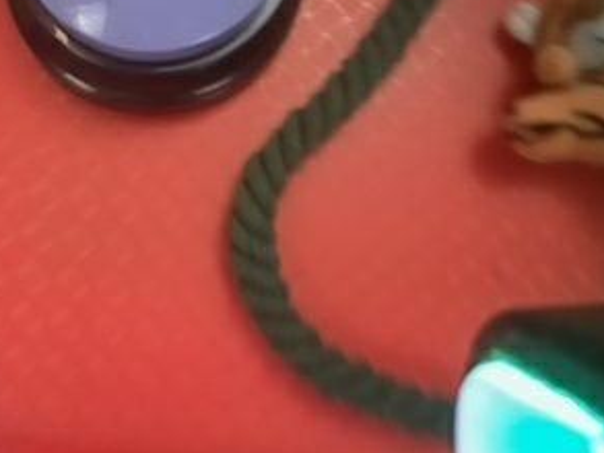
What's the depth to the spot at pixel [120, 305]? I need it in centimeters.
18.9 cm.
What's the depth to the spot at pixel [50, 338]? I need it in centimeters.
18.5 cm.
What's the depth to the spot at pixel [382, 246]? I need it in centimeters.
20.3 cm.
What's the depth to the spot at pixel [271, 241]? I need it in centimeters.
19.5 cm.
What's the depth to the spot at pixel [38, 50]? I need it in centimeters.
18.3 cm.
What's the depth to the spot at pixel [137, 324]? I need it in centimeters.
19.0 cm.
